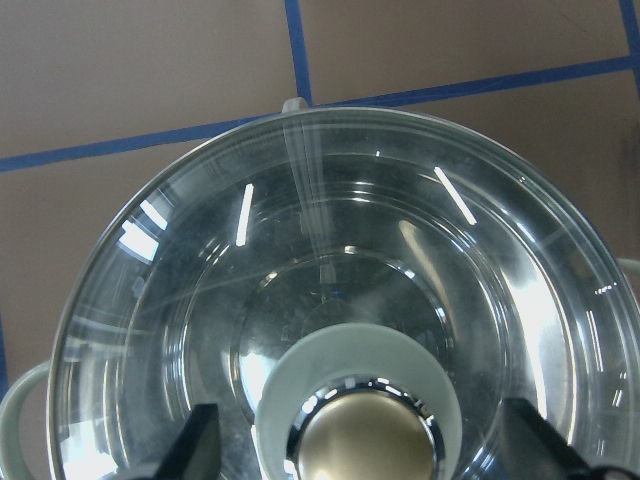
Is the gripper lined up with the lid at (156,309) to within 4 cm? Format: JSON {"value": false}
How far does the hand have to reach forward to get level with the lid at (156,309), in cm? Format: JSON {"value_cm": 5.2}
